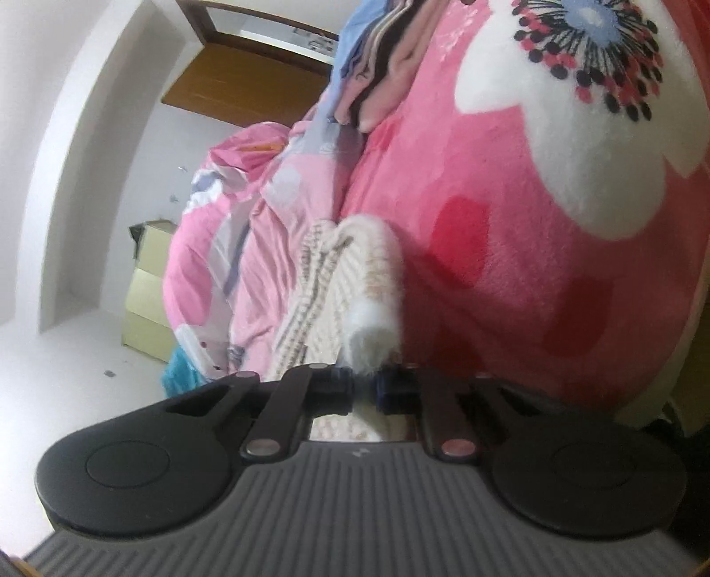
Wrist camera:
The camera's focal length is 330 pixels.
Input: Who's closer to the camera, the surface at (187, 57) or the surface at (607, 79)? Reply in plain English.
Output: The surface at (607, 79) is nearer the lens.
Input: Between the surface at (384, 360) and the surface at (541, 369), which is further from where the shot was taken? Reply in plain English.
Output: the surface at (541, 369)
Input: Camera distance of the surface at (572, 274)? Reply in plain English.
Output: Looks like 125 millimetres.
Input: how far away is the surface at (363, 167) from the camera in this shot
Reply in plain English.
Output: Depth: 522 millimetres.
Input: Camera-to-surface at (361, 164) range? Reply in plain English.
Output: Estimated at 571 millimetres.
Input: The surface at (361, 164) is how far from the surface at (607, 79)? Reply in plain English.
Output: approx 495 millimetres
